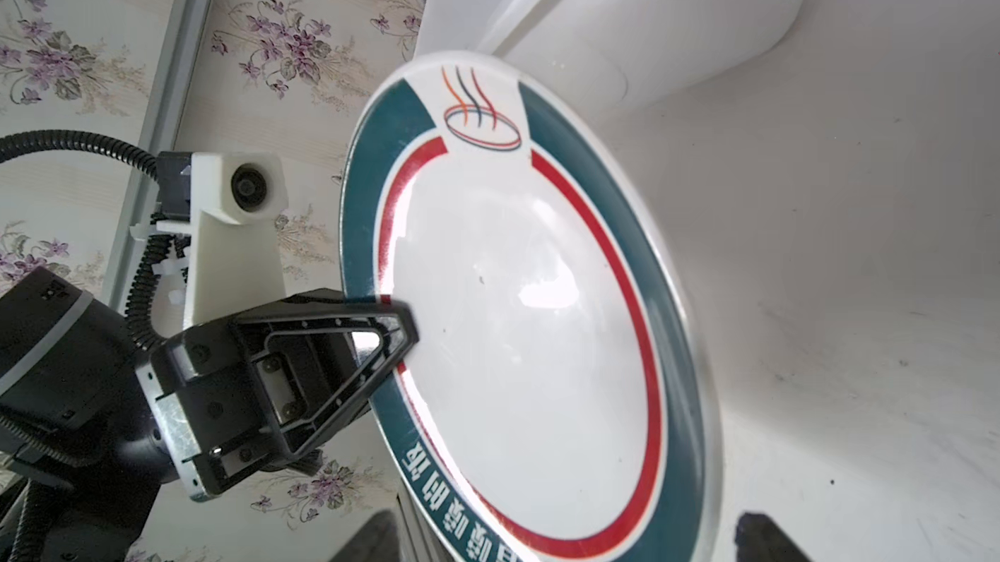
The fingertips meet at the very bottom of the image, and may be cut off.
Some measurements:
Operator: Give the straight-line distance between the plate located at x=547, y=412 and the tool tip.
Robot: 72mm
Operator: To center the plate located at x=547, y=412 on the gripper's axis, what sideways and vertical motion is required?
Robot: left: 5mm; down: 30mm
